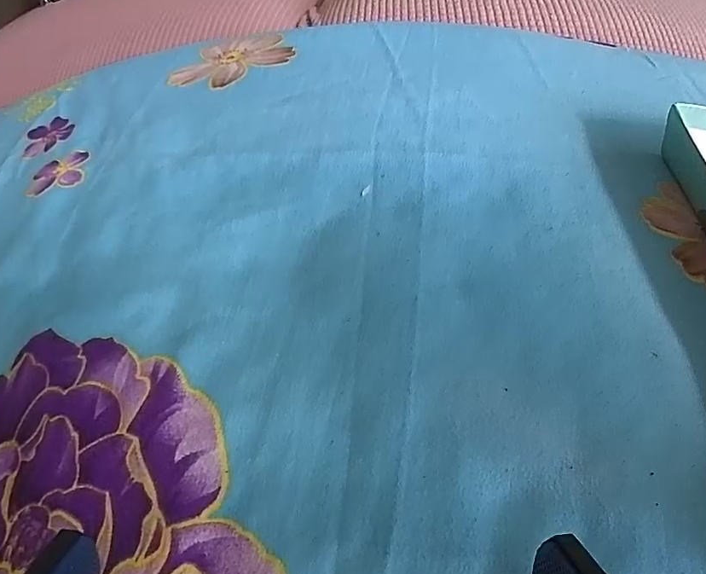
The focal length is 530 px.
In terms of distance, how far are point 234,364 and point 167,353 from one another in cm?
2.6

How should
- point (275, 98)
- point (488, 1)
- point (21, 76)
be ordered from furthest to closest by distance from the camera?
point (21, 76)
point (488, 1)
point (275, 98)

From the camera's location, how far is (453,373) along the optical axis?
0.155 metres

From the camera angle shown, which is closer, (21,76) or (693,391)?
(693,391)

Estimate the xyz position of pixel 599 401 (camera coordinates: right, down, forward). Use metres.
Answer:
(0.075, 0.032, 0.144)

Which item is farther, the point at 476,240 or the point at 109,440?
the point at 476,240

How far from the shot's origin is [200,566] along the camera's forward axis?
121 mm

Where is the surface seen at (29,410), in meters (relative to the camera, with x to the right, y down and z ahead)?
(-0.116, 0.040, 0.158)

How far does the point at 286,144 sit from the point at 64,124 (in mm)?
180

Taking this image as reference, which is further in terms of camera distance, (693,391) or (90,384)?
(90,384)

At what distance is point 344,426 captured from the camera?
0.146 m

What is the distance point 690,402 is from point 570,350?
44 mm

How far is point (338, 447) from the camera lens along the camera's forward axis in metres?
0.142

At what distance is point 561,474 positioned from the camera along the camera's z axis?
13.0 centimetres

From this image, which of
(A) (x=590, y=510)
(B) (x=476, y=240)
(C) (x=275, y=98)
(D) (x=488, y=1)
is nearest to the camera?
(A) (x=590, y=510)

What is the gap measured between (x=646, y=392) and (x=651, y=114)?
18.6 cm

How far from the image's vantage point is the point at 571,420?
140 mm

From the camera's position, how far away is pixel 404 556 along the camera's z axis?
0.119 meters

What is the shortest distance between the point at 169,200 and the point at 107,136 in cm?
10.0

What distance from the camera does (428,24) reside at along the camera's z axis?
0.338 m

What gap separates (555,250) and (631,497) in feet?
0.316

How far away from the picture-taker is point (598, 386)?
0.482ft

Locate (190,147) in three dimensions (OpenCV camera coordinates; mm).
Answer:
(-83, -76, 261)
